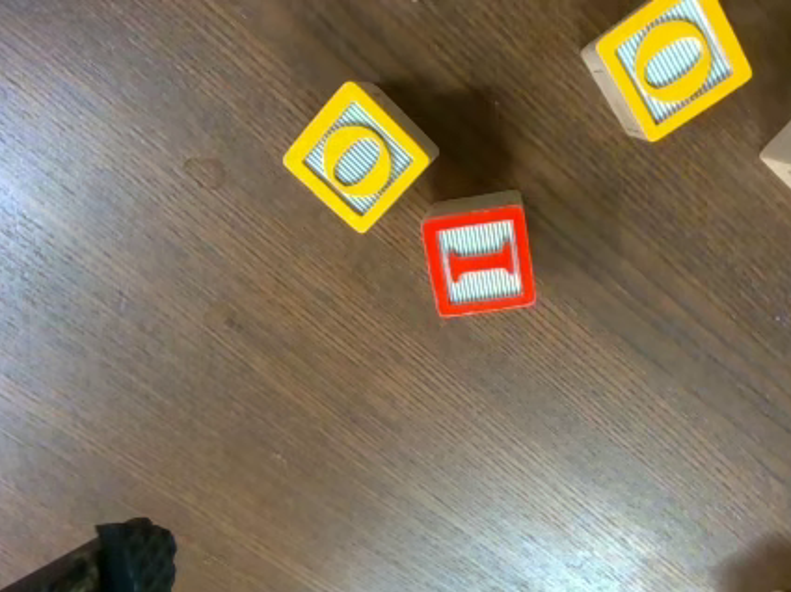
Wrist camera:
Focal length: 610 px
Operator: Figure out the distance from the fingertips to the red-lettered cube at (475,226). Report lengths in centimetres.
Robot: about 10.0 centimetres
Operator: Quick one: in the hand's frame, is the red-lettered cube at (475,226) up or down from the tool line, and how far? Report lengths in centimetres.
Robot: 2.5 centimetres up
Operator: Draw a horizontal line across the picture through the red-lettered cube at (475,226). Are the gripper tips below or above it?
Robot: below
